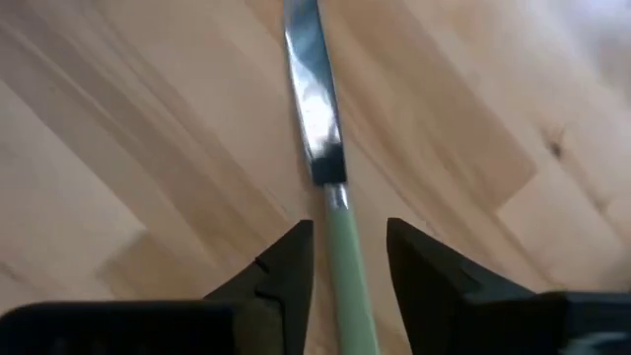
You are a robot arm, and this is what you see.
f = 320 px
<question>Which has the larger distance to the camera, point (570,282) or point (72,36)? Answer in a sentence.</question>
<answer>Looking at point (570,282) and point (72,36), the one further back is point (570,282).</answer>
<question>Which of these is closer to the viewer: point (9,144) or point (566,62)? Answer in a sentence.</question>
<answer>Looking at point (9,144) and point (566,62), what sits nearer the lens is point (9,144).</answer>
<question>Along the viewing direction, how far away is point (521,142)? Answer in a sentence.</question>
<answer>In this image, the depth of point (521,142) is roughly 17.2 centimeters.</answer>
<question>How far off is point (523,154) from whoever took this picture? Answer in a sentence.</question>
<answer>In this image, the depth of point (523,154) is roughly 17.2 centimeters.</answer>
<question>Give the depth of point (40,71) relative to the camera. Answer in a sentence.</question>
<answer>Point (40,71) appears at a camera distance of 14.7 centimeters.</answer>
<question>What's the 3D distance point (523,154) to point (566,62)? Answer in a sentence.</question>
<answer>The real-world distance between point (523,154) and point (566,62) is approximately 5.6 centimeters.</answer>
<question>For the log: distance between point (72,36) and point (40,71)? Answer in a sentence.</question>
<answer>A string stretched from point (72,36) to point (40,71) would measure 2.2 centimeters.</answer>
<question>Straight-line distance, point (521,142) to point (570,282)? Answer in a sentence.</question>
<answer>The distance from point (521,142) to point (570,282) is 8.4 centimeters.</answer>
